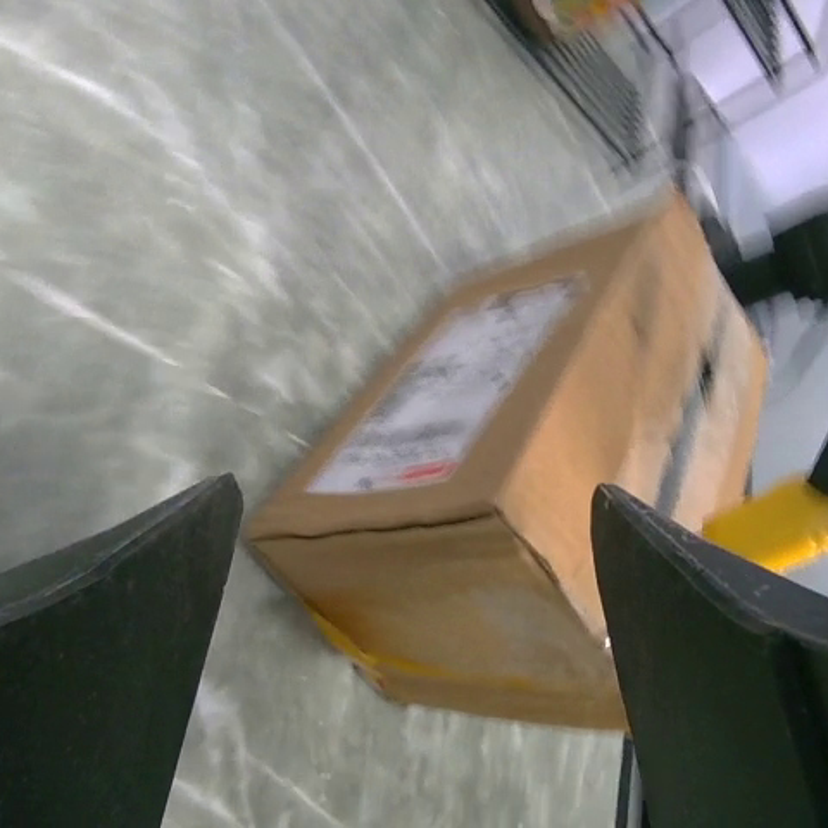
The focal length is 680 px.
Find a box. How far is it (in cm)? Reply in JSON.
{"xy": [601, 361], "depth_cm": 22.9}
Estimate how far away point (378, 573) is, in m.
0.23
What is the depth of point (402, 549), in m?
0.21
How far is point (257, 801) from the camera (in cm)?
25.4
